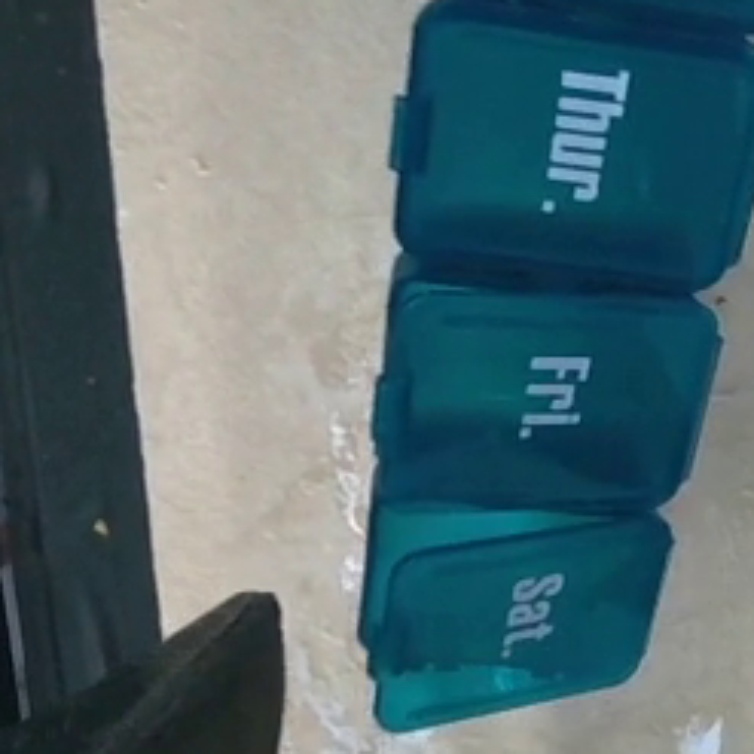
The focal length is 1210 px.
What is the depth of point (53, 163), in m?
0.228
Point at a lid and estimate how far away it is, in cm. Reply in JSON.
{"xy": [578, 148], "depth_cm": 13.0}
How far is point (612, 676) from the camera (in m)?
0.161
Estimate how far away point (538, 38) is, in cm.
12.4
